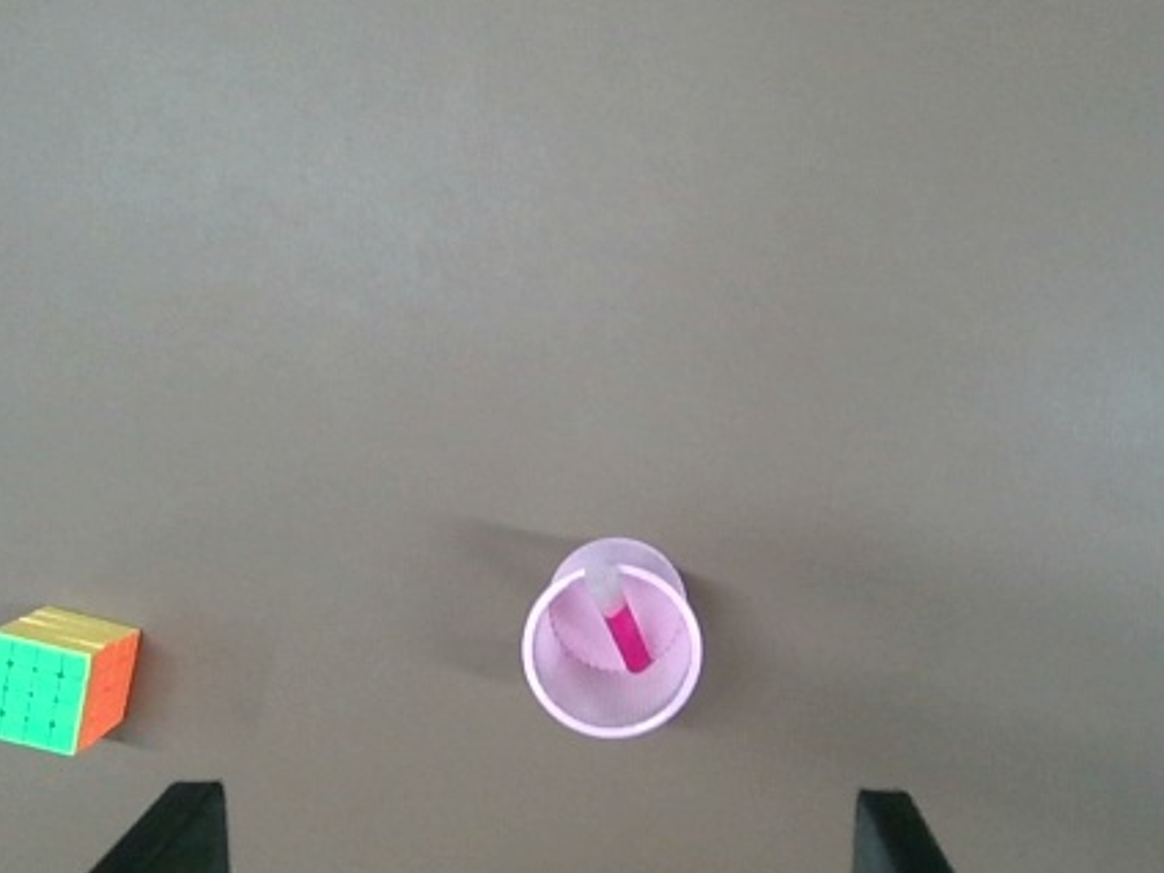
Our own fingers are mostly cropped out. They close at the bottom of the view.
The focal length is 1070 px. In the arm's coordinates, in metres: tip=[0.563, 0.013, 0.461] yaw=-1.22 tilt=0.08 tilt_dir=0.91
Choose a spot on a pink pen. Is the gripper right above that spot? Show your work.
Pink pen: pixel (605, 586)
Where the gripper would land: (622, 561)
Gap right in the image ≈ -0.011 m
Gap up in the image ≈ -0.014 m
Image right, in the arm's axes = (cos(yaw), sin(yaw)) = (cos(-1.22), sin(-1.22)) = (0.344, -0.939)
Image up, in the arm's axes = (-sin(yaw), cos(yaw)) = (0.939, 0.344)
Move = gap right × image right + gap up × image up = -0.011 × (0.344, -0.939) + (-0.014) × (0.939, 0.344) = (-0.017, 0.006) m
Target = tip + move = (0.563, 0.013) + (-0.017, 0.006) = (0.546, 0.019) m
Length of the move = √((-0.017)² + 0.006²) = 0.018 m
Lined up (within 0.02 m)? 0.018 < 0.02, so yes
